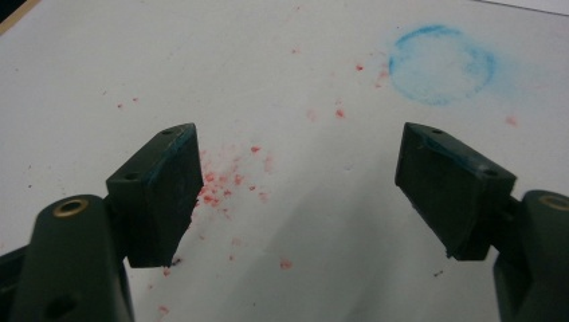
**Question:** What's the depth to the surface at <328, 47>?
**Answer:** 0.164 m

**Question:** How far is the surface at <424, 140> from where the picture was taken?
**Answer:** 0.088 m

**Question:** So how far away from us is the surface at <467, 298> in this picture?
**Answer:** 0.098 m

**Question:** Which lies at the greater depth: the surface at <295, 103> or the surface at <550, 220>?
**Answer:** the surface at <295, 103>

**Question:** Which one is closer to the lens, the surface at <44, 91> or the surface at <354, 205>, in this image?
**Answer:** the surface at <354, 205>

